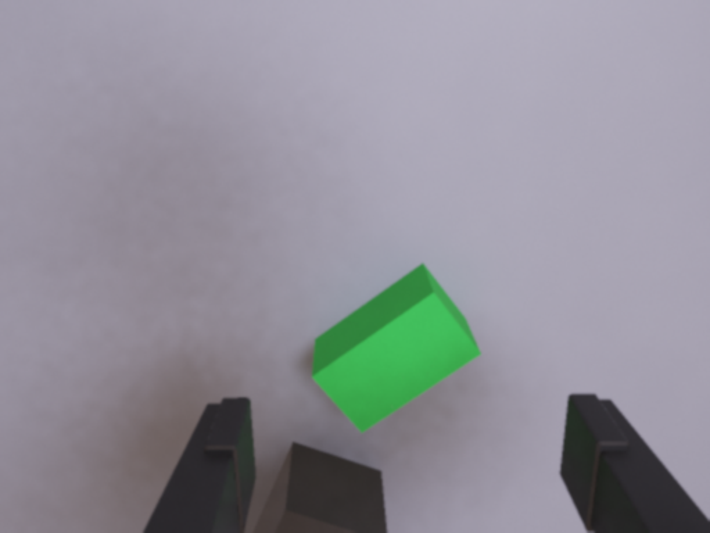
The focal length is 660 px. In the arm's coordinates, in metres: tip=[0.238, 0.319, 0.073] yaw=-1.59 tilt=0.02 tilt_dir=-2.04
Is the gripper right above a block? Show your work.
Block: at (393, 349)
Where the gripper would land: (390, 333)
Offset right in the picture ~ 0.001 m
Offset up in the picture ~ -0.004 m
Picture right, in the arm's axes = (cos(yaw), sin(yaw)) = (cos(-1.59), sin(-1.59)) = (-0.019, -1.000)
Picture up, in the arm's axes = (-sin(yaw), cos(yaw)) = (1.000, -0.019)
Move = offset right * picture right + offset up * picture up = 0.001 * (-0.019, -1.000) + (-0.004) * (1.000, -0.019) = (-0.004, -0.001) m
New position = tip + move = (0.238, 0.319) + (-0.004, -0.001) = (0.234, 0.318) m
Distance to move = sqrt((-0.004)**2 + (-0.001)**2) = 0.004 m
Lined up (within 0.02 m)? 0.004 < 0.02, so yes
